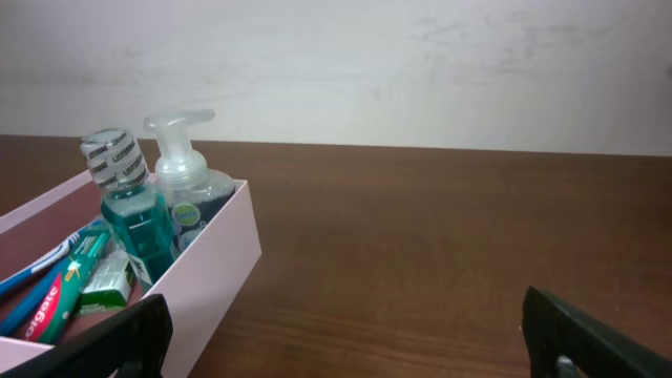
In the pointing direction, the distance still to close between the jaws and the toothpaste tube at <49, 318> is 0.131 meters.
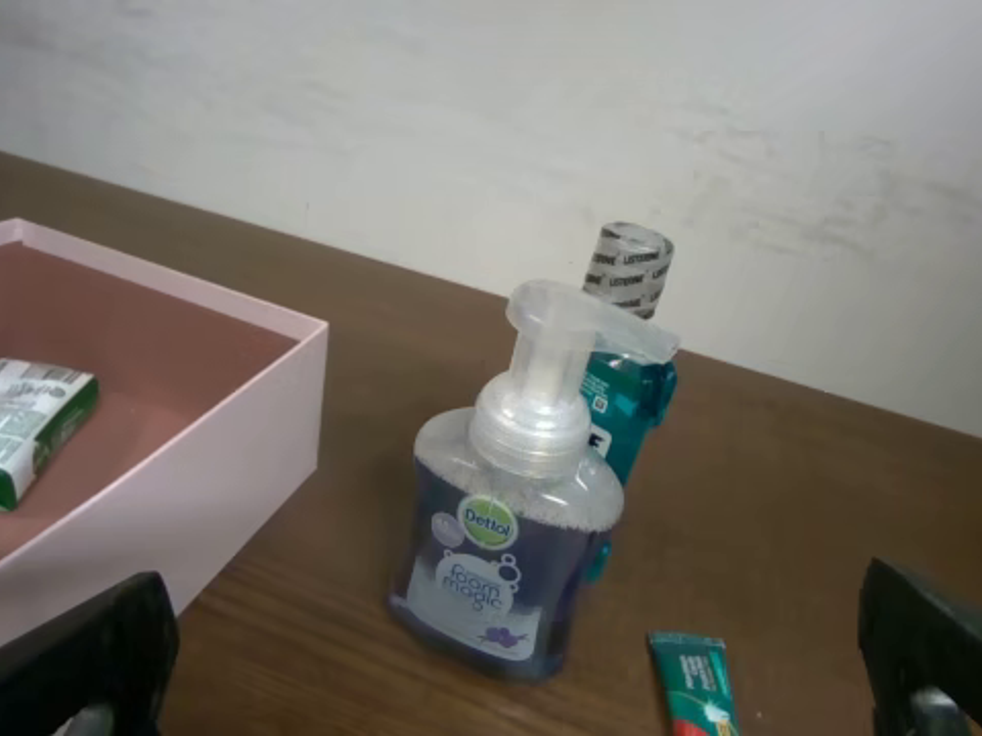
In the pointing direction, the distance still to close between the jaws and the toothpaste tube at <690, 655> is 0.146 meters.
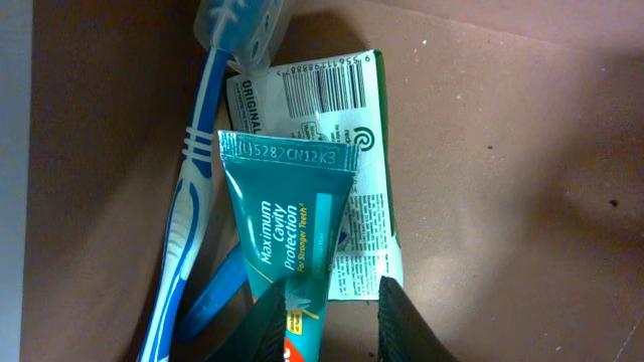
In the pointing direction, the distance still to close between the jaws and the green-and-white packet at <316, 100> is 0.034 meters.
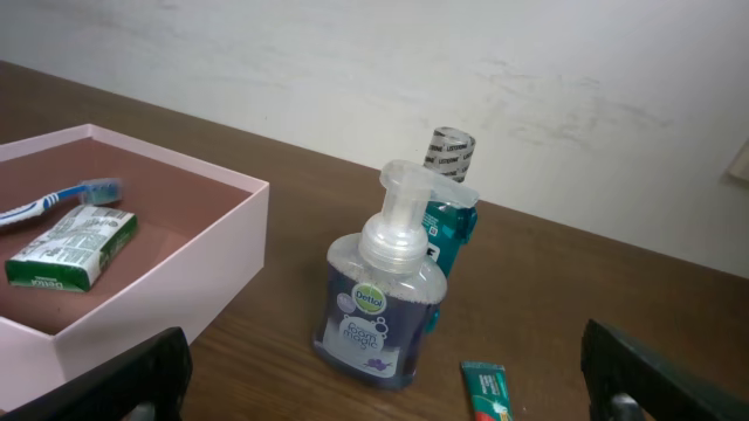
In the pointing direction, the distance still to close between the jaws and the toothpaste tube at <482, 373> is 0.148 meters.
